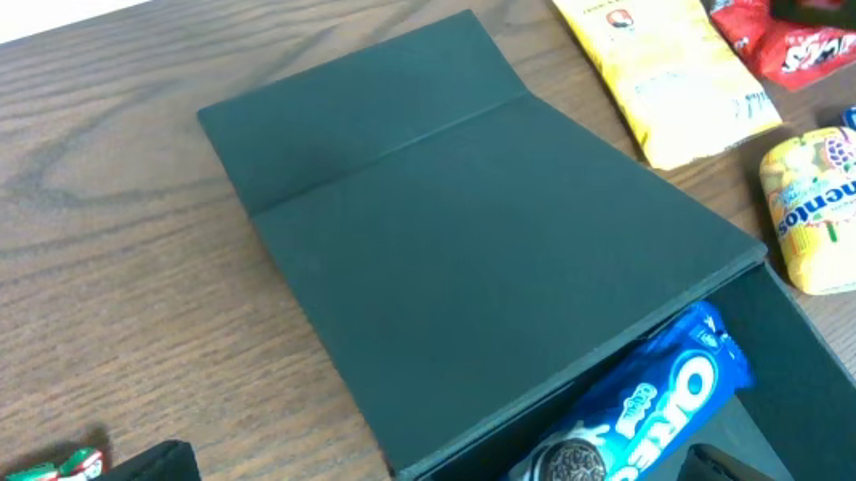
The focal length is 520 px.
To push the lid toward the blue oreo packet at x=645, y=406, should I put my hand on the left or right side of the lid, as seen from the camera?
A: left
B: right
A
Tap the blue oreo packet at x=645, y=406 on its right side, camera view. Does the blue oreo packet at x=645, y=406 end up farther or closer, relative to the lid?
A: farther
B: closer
B
